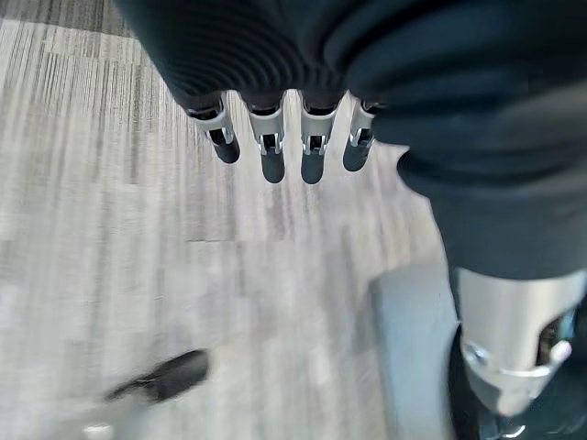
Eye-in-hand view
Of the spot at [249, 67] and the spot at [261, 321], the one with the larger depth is the spot at [261, 321].
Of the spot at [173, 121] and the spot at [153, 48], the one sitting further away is the spot at [173, 121].
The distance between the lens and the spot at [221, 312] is 55.9 cm.
